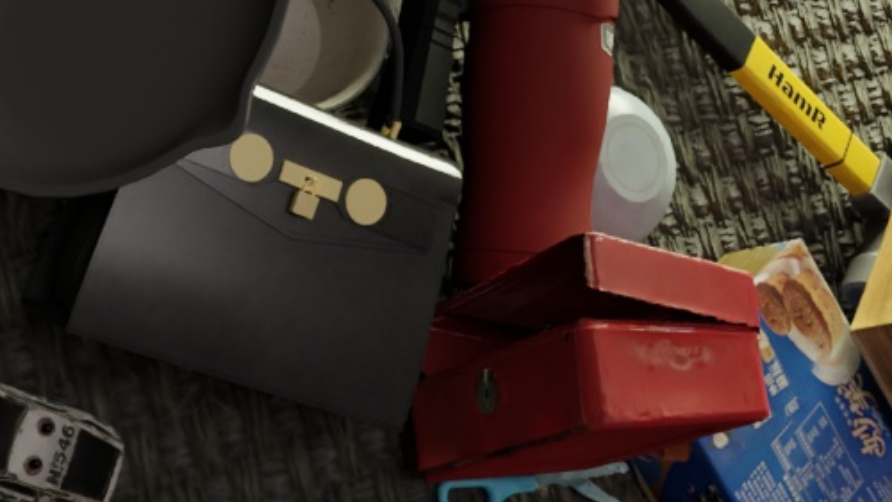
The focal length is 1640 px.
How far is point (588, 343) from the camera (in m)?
0.791
